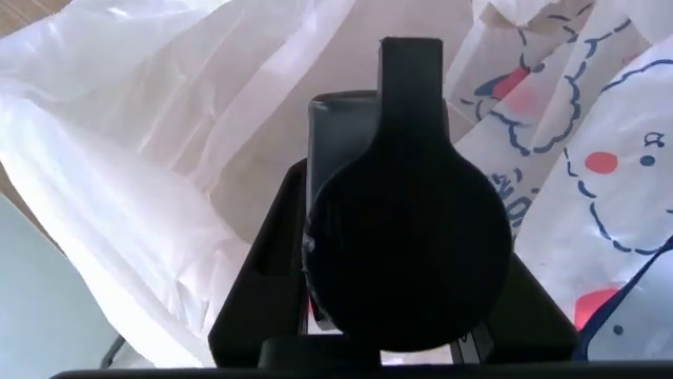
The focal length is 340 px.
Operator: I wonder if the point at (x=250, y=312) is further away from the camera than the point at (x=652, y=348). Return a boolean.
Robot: False
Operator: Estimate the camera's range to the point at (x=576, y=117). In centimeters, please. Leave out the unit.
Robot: 18.3
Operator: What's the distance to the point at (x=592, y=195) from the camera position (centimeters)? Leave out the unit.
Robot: 14.3
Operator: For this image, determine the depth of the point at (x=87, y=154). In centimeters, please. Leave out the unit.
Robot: 15.4
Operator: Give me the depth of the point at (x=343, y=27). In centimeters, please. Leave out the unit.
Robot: 21.4
